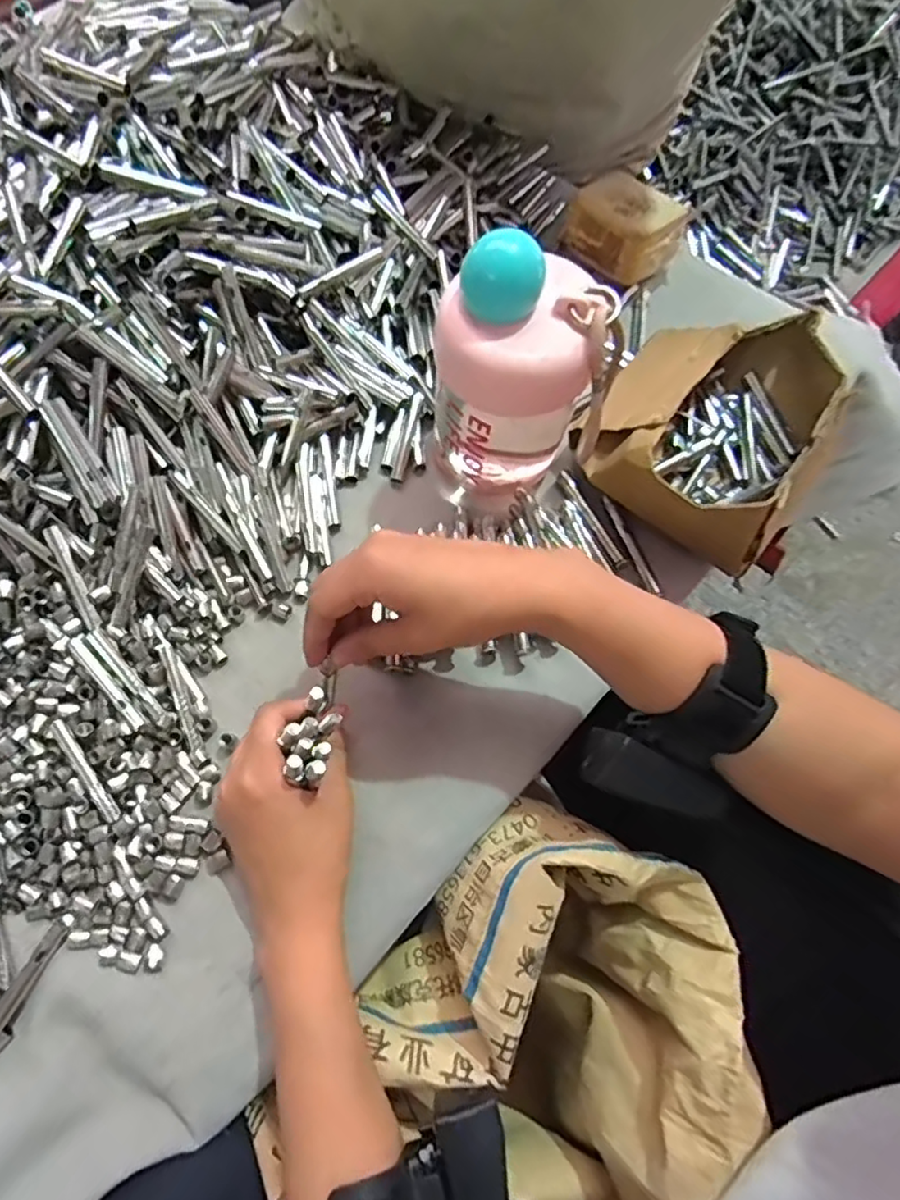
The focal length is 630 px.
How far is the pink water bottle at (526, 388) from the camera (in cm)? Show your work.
Edge pixels: (576, 264), (451, 497)
Physical span ≈ 15.6 cm
Span in the image = √((576 − 451)² + (497 − 264)²) = 264 px
Depth = focal length × physical span / span in the image = 630 × 15.6 / 264 = 37.2 cm
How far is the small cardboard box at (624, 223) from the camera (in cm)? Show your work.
Edge pixels: (572, 199), (672, 258)
Physical span ≈ 9.1 cm
Span in the image = √((672 − 572)² + (258 − 199)²) = 116 px
Depth = focal length × physical span / span in the image = 630 × 9.1 / 116 = 49.4 cm
